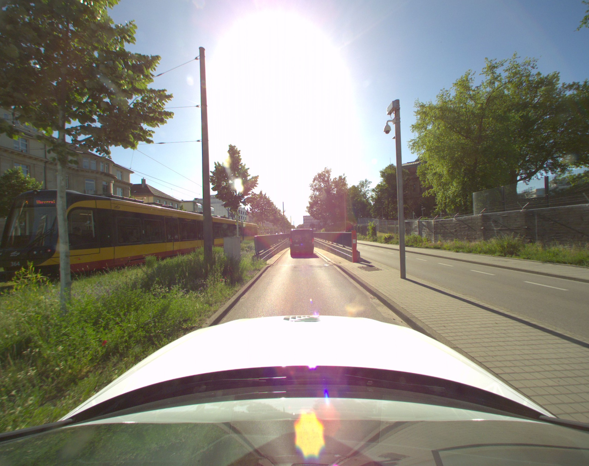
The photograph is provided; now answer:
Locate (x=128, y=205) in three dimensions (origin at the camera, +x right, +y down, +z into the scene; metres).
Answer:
(-8.11, -1.21, 10.48)

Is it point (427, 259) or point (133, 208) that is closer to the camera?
point (133, 208)

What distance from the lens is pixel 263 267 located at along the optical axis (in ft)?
32.8

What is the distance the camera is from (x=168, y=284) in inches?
216

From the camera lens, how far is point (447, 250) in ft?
48.4

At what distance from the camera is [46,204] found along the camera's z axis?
7.30 m

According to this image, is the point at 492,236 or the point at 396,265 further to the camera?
the point at 492,236

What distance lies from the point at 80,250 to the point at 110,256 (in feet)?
4.16

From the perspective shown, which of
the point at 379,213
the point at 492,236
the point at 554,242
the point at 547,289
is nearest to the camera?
the point at 547,289

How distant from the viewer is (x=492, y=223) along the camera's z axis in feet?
42.7

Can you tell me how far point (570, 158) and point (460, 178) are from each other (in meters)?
24.9

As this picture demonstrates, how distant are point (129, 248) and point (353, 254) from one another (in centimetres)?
1080

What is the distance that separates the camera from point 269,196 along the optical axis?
79.1 ft

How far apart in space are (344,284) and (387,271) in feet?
6.59

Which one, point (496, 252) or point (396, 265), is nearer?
point (396, 265)

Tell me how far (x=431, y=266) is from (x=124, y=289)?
411 inches

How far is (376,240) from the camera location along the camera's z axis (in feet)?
96.1

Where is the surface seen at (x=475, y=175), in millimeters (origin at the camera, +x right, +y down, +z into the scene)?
(22784, -7176, 28374)

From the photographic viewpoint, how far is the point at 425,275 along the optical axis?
738 cm

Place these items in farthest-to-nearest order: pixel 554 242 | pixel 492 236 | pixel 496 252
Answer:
pixel 492 236 > pixel 496 252 > pixel 554 242

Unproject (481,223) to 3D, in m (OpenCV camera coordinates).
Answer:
(11.43, -0.50, 13.77)

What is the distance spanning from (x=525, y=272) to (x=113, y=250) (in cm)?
1608

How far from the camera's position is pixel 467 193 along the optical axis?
28999 millimetres
